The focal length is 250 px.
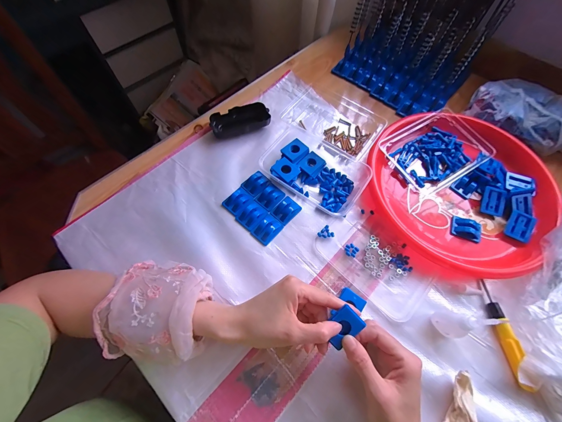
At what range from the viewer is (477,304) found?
14.31 inches

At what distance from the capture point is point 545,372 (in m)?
0.297

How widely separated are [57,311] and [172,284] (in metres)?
0.136

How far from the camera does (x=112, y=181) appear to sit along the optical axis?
0.431 metres

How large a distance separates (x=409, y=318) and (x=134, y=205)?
1.462 feet

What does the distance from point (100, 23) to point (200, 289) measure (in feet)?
3.223

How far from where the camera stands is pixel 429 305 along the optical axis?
0.354 metres

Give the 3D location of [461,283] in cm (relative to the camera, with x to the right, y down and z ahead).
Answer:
(26.2, 10.5, 36.6)

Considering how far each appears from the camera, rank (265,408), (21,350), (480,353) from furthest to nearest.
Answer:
(480,353) → (265,408) → (21,350)

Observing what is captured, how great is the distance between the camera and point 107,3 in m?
0.787

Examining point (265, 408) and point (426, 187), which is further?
point (426, 187)

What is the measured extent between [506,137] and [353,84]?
30.0 centimetres

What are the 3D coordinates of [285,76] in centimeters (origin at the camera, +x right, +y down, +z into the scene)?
(0.9, -29.3, 55.1)

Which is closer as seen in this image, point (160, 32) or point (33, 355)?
point (33, 355)

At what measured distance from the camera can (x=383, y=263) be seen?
1.236ft

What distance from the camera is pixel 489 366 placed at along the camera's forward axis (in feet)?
1.072

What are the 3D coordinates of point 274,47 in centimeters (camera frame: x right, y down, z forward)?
(-2.1, -54.5, 84.3)

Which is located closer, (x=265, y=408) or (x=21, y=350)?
(x=21, y=350)

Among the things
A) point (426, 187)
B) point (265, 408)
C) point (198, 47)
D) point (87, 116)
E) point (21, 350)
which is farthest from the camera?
point (198, 47)

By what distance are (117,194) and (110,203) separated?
0.059ft

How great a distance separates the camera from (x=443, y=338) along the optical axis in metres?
0.341

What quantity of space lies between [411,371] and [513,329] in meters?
0.209

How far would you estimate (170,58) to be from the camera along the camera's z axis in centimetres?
104.9
